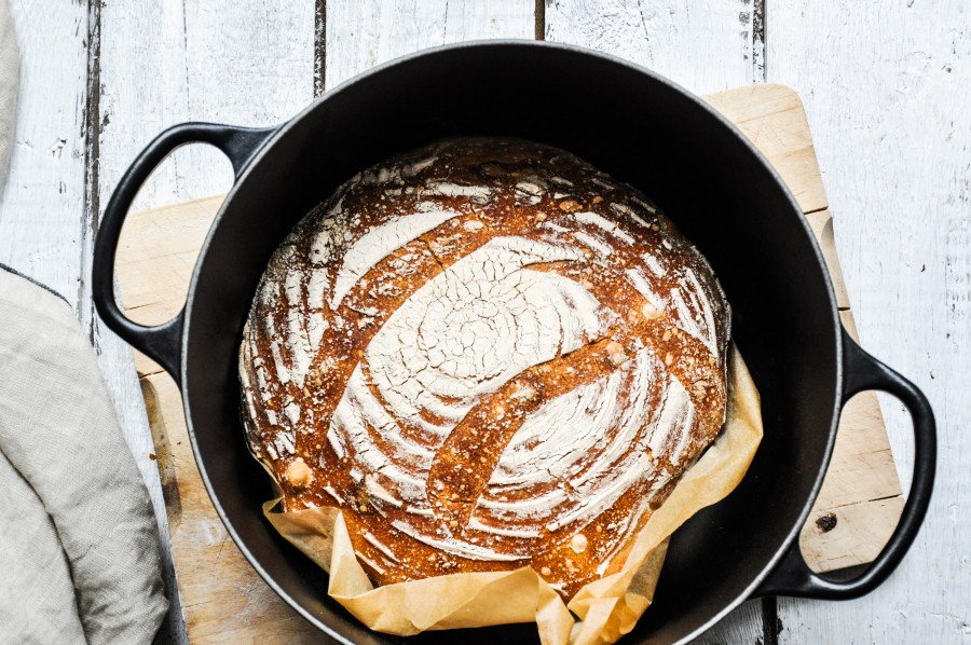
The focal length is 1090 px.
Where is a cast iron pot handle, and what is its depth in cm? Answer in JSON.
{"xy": [914, 506], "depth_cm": 42.4}
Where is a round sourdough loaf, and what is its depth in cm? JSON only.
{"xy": [486, 364], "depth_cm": 46.5}
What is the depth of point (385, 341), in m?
0.468
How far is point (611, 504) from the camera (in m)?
0.466
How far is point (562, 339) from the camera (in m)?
0.468
